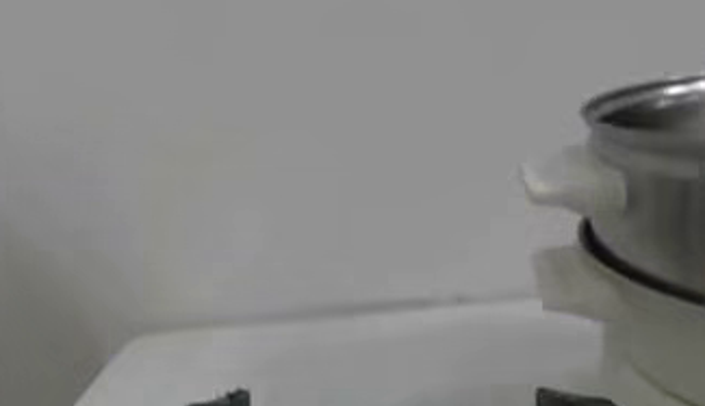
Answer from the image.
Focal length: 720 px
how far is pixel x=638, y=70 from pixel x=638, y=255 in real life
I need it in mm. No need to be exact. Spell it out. Three hundred sixty-six millimetres.
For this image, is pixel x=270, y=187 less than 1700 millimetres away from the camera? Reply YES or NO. YES.
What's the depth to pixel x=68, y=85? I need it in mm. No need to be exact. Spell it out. Six hundred eighty-three millimetres.
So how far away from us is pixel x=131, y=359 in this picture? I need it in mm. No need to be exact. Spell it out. Six hundred seventy-six millimetres.
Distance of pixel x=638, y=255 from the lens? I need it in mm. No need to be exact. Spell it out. Three hundred forty millimetres.
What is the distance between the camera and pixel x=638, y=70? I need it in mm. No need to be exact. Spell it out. Six hundred fifty-two millimetres.
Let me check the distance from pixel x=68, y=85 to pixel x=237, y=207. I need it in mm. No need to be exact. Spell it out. One hundred ninety-six millimetres.
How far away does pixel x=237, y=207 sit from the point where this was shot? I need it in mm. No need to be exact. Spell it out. Seven hundred six millimetres.
